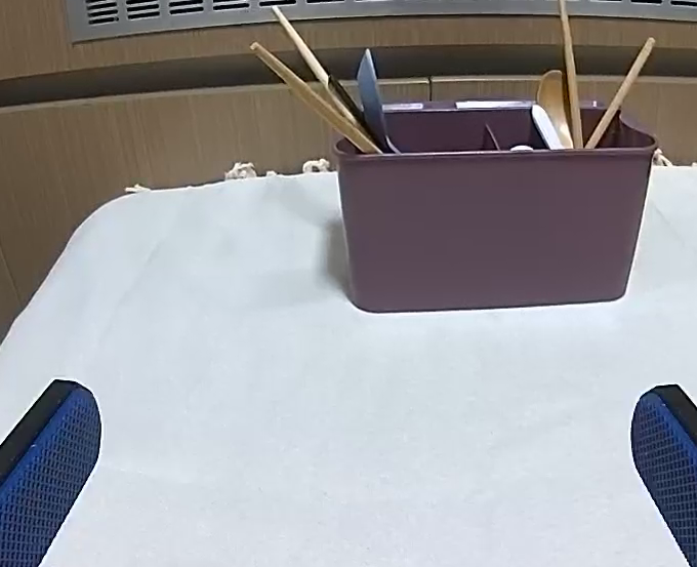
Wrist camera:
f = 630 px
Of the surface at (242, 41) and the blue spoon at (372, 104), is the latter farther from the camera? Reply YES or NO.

NO

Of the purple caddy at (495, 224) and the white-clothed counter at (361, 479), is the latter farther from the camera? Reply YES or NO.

NO

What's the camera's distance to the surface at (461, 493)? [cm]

27.1 cm

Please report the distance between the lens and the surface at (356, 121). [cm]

38.5 cm

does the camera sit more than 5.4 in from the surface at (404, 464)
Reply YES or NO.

YES

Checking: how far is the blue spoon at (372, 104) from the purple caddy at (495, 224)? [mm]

103 mm

